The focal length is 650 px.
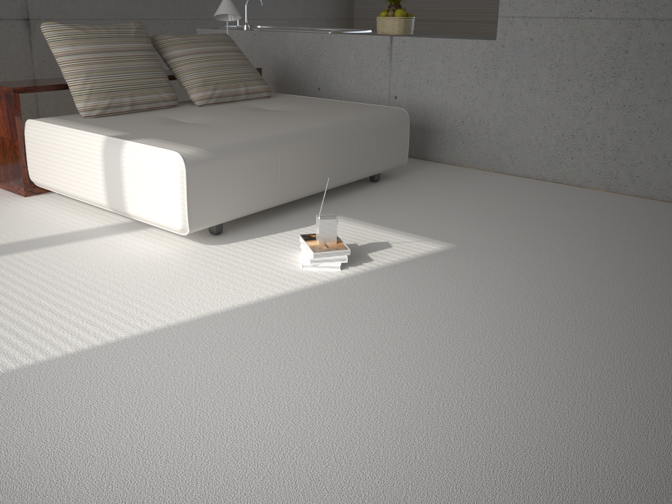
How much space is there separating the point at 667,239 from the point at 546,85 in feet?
5.12

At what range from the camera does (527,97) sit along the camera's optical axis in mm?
4787

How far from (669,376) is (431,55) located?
3.52 metres

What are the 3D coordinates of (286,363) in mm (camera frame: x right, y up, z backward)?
(-176, -394, -2336)

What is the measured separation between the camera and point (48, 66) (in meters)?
6.49

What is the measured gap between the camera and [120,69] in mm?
4223

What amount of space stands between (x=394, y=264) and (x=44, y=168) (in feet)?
7.66

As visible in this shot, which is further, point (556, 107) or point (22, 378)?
point (556, 107)

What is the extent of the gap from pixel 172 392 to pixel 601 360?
1.53 meters

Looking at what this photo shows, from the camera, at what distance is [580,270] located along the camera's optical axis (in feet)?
10.6

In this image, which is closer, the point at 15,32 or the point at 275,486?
the point at 275,486

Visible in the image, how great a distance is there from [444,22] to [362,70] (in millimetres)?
4357

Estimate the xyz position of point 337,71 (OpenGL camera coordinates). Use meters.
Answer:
(0.01, 1.65, -5.79)

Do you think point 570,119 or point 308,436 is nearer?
point 308,436

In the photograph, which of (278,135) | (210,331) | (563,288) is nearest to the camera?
(210,331)

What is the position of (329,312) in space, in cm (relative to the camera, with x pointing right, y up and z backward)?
(-3, -25, -272)

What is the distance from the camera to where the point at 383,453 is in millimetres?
1895

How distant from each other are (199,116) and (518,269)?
7.61 ft

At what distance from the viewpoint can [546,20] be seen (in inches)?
179

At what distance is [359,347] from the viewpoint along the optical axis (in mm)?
2455

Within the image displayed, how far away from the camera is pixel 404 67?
17.6 ft

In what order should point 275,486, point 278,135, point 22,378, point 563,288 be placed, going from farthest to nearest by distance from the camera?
point 278,135
point 563,288
point 22,378
point 275,486

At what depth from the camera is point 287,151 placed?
3.74m
